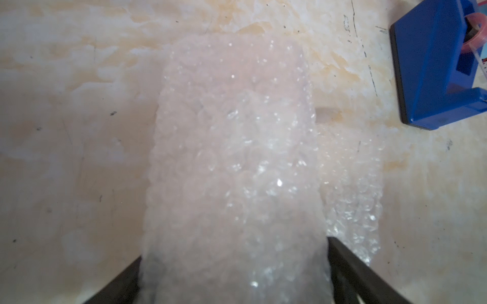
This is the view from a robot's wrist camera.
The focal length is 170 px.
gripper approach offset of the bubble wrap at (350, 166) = 9 centimeters
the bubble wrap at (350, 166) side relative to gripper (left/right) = right
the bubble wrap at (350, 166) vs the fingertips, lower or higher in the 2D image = higher
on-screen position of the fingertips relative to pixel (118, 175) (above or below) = below
